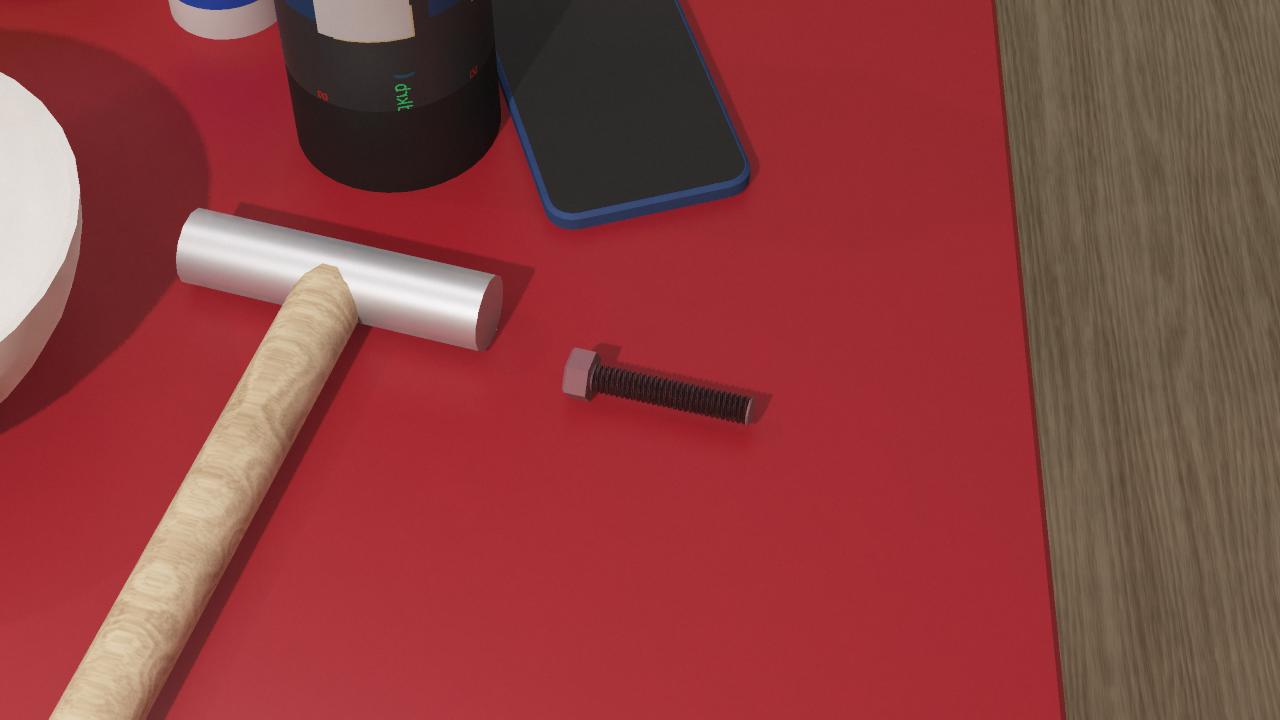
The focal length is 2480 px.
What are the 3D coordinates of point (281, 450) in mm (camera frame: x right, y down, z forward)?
(-116, 29, 801)

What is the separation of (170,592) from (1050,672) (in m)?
0.269

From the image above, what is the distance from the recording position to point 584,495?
0.806 meters

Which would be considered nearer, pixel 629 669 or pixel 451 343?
pixel 629 669

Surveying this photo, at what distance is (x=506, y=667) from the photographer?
762 millimetres

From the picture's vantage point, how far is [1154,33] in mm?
2327

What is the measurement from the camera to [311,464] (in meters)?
0.817

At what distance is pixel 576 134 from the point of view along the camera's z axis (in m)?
0.905

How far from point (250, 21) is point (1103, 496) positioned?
1165mm

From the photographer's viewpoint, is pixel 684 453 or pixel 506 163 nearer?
pixel 684 453

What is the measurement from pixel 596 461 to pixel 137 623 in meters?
0.160

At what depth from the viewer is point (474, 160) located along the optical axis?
90.6cm

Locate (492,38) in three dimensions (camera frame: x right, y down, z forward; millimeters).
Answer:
(-53, -115, 888)

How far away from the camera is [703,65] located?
928 mm

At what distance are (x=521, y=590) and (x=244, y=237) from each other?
16.5 centimetres

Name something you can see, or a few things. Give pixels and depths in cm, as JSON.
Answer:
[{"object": "bolt", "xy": [650, 389], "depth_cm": 82.1}]

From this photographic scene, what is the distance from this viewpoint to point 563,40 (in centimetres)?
93.8

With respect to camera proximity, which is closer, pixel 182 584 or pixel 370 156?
pixel 182 584
